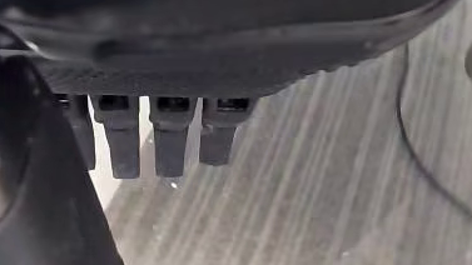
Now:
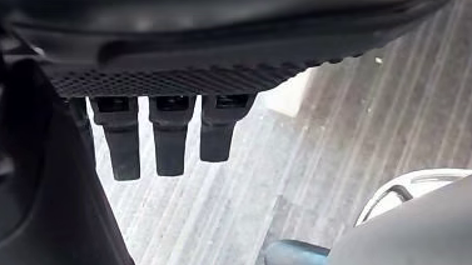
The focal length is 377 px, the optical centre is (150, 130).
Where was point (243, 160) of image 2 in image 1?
out of view
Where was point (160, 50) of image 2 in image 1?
on the gripper
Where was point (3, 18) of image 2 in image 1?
on the gripper
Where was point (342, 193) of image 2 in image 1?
out of view
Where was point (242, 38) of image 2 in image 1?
on the gripper
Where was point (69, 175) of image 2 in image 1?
on the gripper
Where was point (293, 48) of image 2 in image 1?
on the gripper
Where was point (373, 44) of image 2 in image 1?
on the gripper
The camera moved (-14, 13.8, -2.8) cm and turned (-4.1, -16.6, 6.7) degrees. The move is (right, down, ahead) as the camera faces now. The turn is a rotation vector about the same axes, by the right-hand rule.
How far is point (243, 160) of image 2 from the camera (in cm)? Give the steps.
Match in image 1: out of view, so can't triangulate
Depth ≈ 65.9 cm
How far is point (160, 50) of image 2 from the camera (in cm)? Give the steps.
Match in image 1: it moves with the camera, so can't triangulate
Depth ≈ 6.6 cm
